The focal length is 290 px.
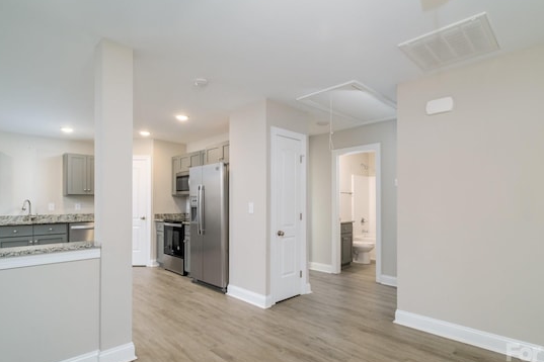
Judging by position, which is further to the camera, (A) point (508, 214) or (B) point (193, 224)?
(B) point (193, 224)

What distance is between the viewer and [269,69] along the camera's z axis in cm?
286

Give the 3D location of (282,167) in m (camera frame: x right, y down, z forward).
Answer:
(0.15, -0.18, 3.87)

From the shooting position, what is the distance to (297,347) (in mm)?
2559

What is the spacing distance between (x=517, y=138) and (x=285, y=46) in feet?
7.10

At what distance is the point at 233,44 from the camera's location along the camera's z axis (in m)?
2.42

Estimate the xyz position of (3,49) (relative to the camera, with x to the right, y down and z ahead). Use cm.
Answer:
(-226, -111, 256)

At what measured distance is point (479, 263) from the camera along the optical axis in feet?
8.26

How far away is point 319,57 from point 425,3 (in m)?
0.94

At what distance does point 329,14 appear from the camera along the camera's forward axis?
2013mm

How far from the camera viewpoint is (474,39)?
226cm

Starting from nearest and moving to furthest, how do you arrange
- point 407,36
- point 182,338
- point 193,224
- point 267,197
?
point 407,36
point 182,338
point 267,197
point 193,224

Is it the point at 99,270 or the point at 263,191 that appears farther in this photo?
the point at 263,191

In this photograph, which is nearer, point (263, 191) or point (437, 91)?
point (437, 91)

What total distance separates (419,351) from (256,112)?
317cm

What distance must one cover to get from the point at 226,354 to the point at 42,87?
3515 mm

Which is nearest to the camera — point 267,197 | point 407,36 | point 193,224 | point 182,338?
point 407,36

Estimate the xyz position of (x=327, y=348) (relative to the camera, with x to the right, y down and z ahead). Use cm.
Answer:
(51, 152, 252)

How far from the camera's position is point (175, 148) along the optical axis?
649cm

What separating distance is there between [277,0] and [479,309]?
3.07 m

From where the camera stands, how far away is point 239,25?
7.06 feet

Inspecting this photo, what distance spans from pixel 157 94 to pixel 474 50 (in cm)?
335

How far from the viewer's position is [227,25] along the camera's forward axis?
2.16 metres
